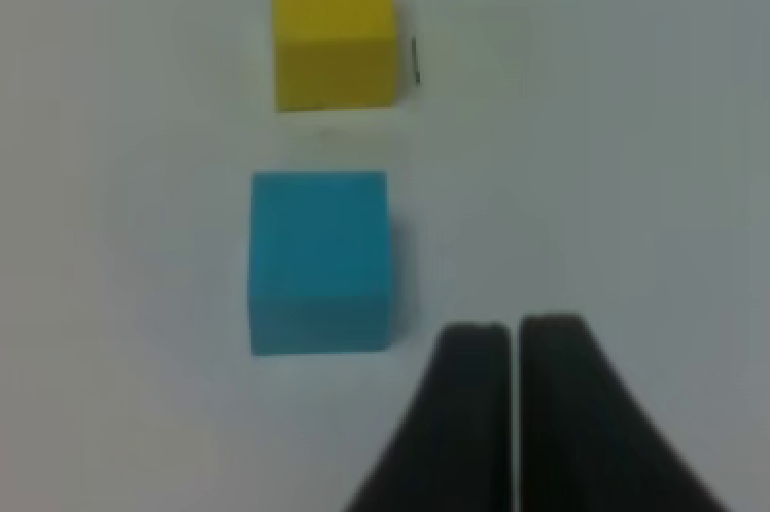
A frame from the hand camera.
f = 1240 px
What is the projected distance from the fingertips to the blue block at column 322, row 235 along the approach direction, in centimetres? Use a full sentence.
The axial distance from the jaws to the blue block at column 322, row 235 is 20.1 cm.
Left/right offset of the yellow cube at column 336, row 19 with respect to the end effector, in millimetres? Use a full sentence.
For the fingers to line up with the yellow cube at column 336, row 19, the hand should shift 40 mm left.
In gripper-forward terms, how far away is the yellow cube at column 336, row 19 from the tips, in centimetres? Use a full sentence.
The forward offset of the yellow cube at column 336, row 19 from the gripper's fingertips along the tool axis is 26.7 cm.
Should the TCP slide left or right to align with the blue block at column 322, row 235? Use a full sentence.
To line up with the blue block at column 322, row 235, the gripper must shift left.
